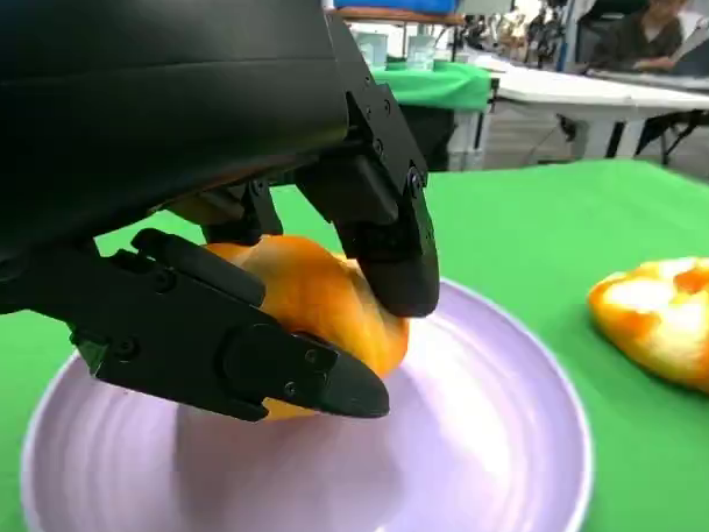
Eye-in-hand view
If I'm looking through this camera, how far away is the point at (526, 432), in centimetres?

Somewhere near 17.7 cm.

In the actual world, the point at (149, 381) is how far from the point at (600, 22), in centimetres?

Estimated: 341.4 cm.

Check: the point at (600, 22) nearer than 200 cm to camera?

no

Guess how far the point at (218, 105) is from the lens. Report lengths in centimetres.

Depth: 6.7 cm.

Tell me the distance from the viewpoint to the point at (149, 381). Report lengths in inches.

Depth: 3.3 in.

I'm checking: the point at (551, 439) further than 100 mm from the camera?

yes

